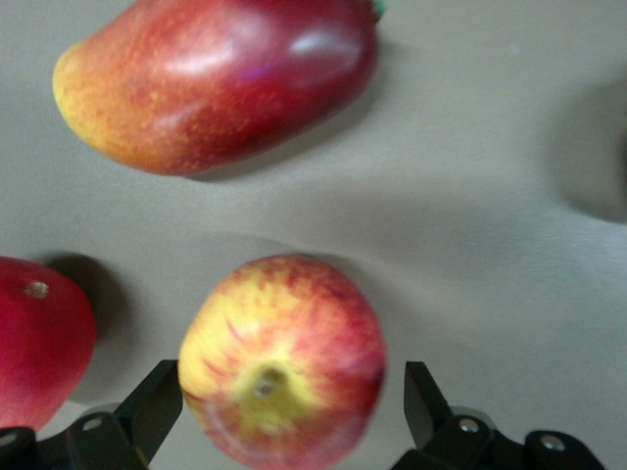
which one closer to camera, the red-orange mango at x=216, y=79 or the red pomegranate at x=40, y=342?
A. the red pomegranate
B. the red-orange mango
B
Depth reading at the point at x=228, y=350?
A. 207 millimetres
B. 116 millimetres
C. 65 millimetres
B
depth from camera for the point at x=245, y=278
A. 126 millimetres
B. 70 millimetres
A
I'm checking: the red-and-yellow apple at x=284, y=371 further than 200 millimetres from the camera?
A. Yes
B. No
B
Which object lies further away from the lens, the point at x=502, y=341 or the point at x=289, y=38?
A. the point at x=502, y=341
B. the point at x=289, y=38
A
